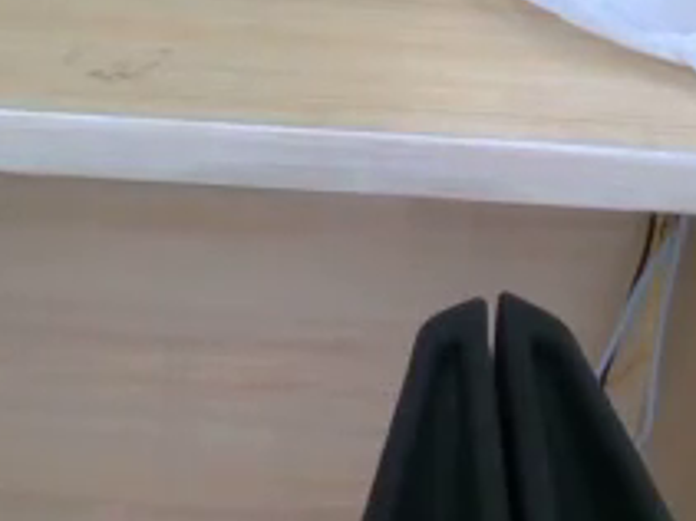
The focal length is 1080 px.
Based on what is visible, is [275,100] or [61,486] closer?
[275,100]

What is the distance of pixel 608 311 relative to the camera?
0.859 meters

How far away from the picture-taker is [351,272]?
85.2cm

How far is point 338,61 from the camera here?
340 millimetres

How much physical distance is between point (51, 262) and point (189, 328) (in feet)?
0.392

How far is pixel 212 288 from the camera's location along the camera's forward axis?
2.842 ft

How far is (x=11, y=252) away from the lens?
0.856 metres

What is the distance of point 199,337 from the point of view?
89.4 cm

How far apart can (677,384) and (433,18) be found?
512mm

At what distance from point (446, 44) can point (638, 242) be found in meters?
0.507

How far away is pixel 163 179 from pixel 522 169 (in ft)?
0.329

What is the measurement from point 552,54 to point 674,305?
0.517m

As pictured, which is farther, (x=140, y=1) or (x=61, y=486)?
(x=61, y=486)

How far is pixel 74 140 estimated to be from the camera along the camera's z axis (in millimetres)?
301

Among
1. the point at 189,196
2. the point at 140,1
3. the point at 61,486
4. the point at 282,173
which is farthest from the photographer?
the point at 61,486

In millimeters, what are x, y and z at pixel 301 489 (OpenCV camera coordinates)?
(-49, 214, 984)

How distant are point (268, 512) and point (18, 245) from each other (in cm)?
34.1

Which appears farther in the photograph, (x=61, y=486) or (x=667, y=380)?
(x=61, y=486)

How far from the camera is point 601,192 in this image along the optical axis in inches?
11.91

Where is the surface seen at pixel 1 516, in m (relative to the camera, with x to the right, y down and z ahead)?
(-0.336, 0.246, 1.020)

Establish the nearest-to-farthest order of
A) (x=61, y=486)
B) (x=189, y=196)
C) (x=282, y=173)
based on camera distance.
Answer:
(x=282, y=173), (x=189, y=196), (x=61, y=486)

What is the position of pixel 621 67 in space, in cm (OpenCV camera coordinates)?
(8.6, -6.1, 34.7)

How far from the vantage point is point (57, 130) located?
0.300m
